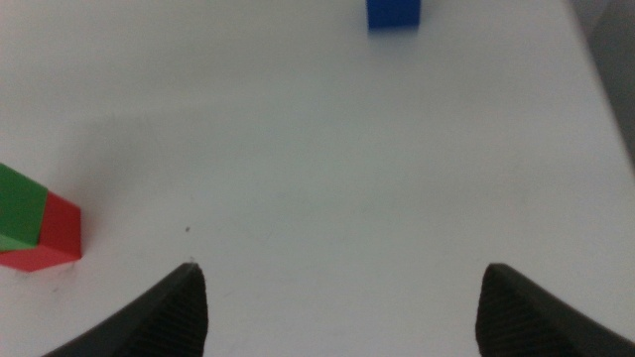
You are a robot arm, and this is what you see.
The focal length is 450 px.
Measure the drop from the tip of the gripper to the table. 237mm.
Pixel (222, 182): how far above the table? 0mm.
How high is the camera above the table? 358mm.
